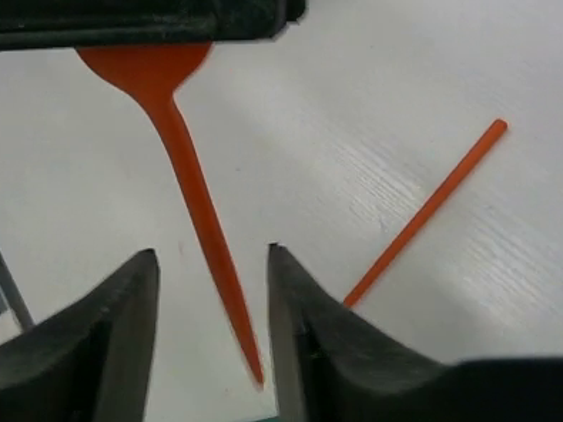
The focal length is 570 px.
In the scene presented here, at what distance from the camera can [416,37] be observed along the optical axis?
13.71 inches

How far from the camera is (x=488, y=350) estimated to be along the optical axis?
0.281 meters

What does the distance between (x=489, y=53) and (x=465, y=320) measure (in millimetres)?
151

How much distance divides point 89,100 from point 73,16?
0.375m

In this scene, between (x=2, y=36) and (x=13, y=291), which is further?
(x=13, y=291)

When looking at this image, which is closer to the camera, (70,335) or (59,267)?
(70,335)

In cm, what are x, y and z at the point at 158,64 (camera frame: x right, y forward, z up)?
(-2.7, 12.2, 3.2)

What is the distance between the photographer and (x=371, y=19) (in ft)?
1.201

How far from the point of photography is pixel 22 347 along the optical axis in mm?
81

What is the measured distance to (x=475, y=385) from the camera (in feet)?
0.112

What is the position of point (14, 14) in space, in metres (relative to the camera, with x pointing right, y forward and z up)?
(-0.054, 0.107, 0.040)

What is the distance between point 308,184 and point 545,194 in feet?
0.421

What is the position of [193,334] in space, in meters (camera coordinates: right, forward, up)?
(-0.055, 0.349, -0.076)

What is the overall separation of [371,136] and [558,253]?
11.8 centimetres

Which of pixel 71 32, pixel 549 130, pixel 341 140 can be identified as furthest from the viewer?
pixel 341 140

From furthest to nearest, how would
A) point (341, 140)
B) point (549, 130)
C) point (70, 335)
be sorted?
point (341, 140), point (549, 130), point (70, 335)

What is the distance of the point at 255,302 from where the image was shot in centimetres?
33.9

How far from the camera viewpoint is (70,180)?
436mm

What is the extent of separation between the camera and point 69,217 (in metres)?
0.424

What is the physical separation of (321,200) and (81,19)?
0.246m

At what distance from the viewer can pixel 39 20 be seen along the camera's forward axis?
0.351 ft

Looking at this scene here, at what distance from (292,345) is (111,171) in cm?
35.6

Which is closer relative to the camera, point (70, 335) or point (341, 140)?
point (70, 335)
